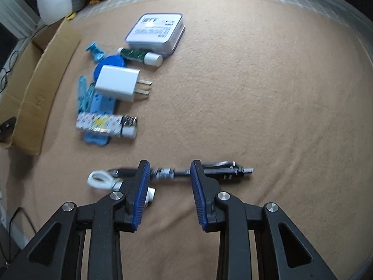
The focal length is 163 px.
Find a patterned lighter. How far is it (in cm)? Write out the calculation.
Pixel: (105, 124)
Edge pixels: (105, 136), (107, 114)
Span in the image = sqrt((107 - 105)^2 + (136 - 114)^2) = 22 px
Actual span ≈ 2.4 cm
Depth = focal length * actual span / span in the image = 163 * 2.4 / 22 = 17.8 cm
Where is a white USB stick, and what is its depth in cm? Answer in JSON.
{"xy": [105, 180], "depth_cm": 15.6}
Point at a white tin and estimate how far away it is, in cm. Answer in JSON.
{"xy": [155, 31], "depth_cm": 19.2}
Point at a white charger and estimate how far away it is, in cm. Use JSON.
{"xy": [118, 83], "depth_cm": 17.1}
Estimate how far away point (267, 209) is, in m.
0.06
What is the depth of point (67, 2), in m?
0.31
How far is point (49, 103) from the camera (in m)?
0.22
